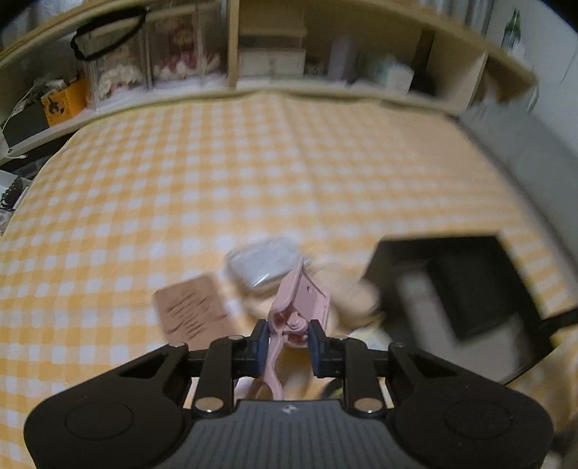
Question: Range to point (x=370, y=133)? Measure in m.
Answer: That's 0.506 meters.

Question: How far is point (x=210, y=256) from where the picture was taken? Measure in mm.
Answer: 292 millimeters or so.

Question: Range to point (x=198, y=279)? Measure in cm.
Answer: It's about 25.4 centimeters away.

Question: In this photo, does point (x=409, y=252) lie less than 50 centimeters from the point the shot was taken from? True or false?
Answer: true

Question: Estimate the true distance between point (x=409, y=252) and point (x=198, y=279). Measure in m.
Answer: Close to 0.226 meters.

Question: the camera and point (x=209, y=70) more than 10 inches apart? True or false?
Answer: true

